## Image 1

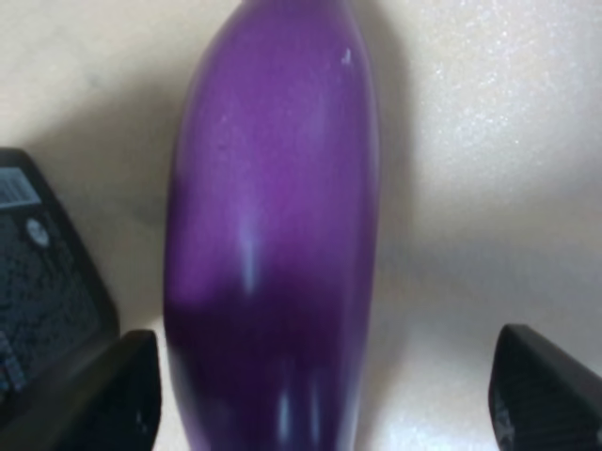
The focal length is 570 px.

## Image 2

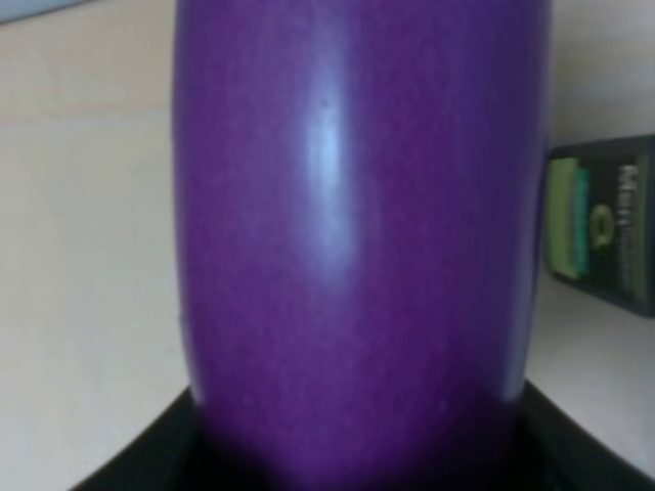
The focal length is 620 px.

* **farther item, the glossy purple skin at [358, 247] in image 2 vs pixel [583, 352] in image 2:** Pixel [583, 352] in image 2
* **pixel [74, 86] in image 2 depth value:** 29.6 centimeters
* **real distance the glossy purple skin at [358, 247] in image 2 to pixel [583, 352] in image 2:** 27.9 centimeters
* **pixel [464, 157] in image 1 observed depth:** 16.1 centimeters
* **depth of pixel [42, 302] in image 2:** 30.7 centimeters
